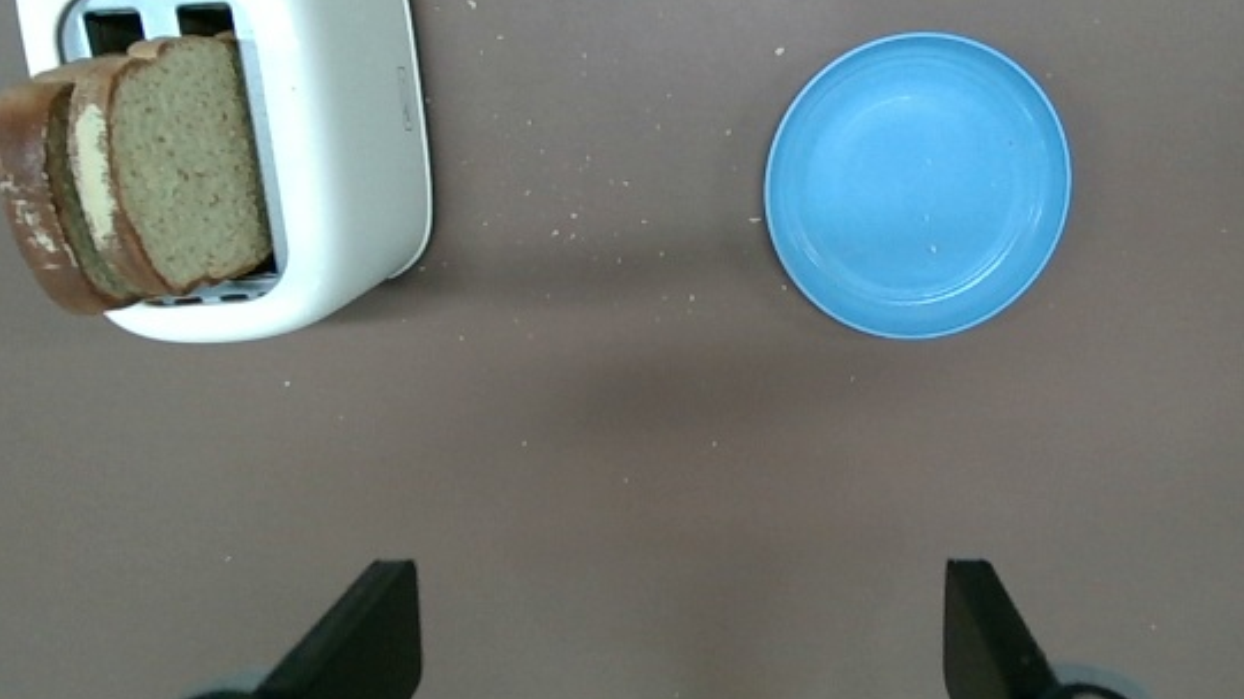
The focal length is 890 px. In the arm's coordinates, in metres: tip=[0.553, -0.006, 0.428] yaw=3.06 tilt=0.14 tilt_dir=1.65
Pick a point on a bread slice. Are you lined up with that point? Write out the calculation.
Bread slice: at (164, 152)
Where the gripper would land: (710, 185)
Gap right in the picture ≈ -0.226 m
Gap up in the picture ≈ 0.054 m
Picture right, in the arm's axes = (cos(yaw), sin(yaw)) = (cos(3.06), sin(3.06)) = (-0.997, 0.082)
Picture up, in the arm's axes = (-sin(yaw), cos(yaw)) = (-0.082, -0.997)
Move = gap right × picture right + gap up × picture up = -0.226 × (-0.997, 0.082) + 0.054 × (-0.082, -0.997) = (0.221, -0.072) m
New position = tip + move = (0.553, -0.006) + (0.221, -0.072) = (0.774, -0.078) m
Length of the move = √(0.221² + (-0.072)²) = 0.232 m
Lined up (within 0.02 m)? 0.232 ≥ 0.02, so no
